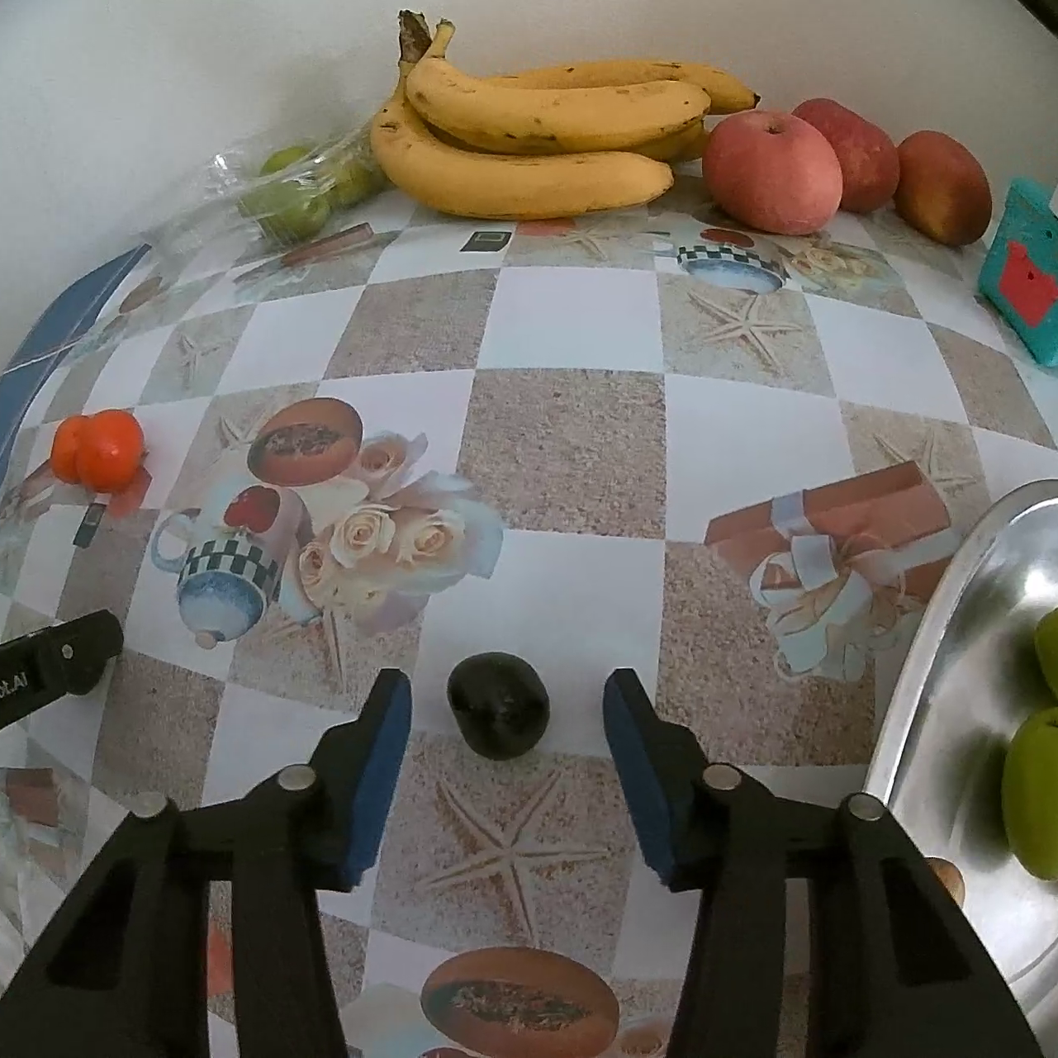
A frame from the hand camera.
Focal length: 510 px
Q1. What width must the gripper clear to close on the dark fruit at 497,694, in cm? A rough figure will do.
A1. Just about 2 centimetres.

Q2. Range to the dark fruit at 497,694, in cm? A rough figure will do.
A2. Around 11 centimetres.

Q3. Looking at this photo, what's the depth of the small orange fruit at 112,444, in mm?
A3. Roughly 174 millimetres from the viewpoint.

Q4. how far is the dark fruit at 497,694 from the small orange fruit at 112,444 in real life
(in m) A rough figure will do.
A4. ~0.20 metres

